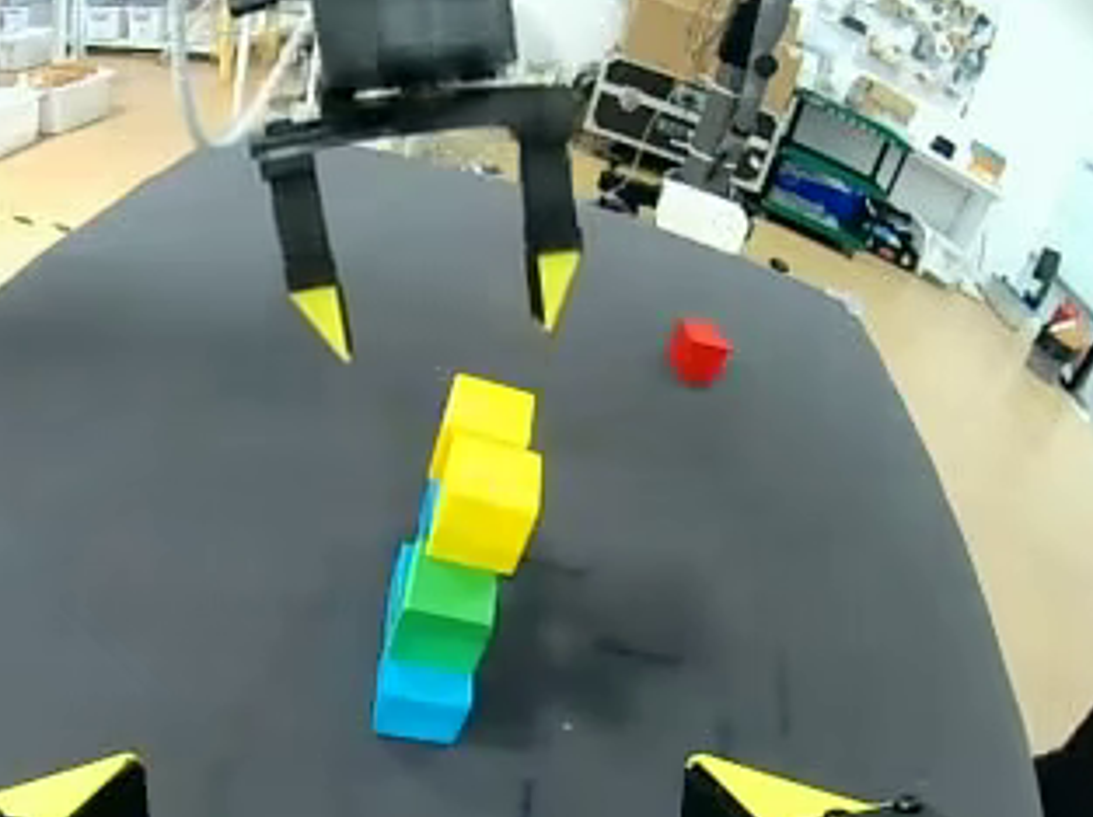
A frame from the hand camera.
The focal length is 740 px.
Operator: Would nudging the green cube seen at (445,602) rightward in the camera's view give it more room from the red cube seen at (693,350)?
Robot: No
Operator: If a spotlight sweeping sideways lit the red cube seen at (693,350) first and then the green cube seen at (445,602), which way was it moving, left or right?
Robot: Left
Operator: Towing the red cube seen at (693,350) and the yellow cube seen at (494,483) away from the lens together, is the red cube seen at (693,350) the trailing one?
Robot: No
Operator: When a scanner sweeps this picture from top to bottom, does it reach the red cube seen at (693,350) later than the green cube seen at (445,602)?
Robot: No
Operator: With one ping from a sonar on the camera, would it pick up the echo off the red cube seen at (693,350) after the one off the green cube seen at (445,602)?
Robot: Yes
